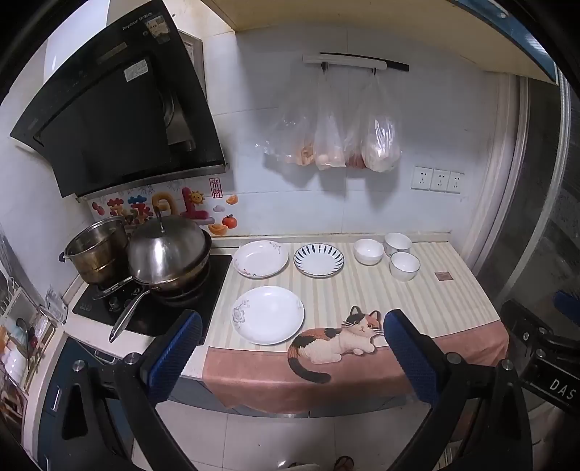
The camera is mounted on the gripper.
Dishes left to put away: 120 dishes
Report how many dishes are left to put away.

120 dishes

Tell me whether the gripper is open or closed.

Open

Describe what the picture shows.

A kitchen counter with plates and bowls on a striped mat decorated with a cat, beside a black stove holding a pot and a wok, with plastic bags hanging on the wall above.

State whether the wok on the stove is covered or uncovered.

The wok is covered with a lid.

What depth would a depth sensor at the camera report for point column 269, row 152? A rough figure will do.

It's 0.61 metres away.

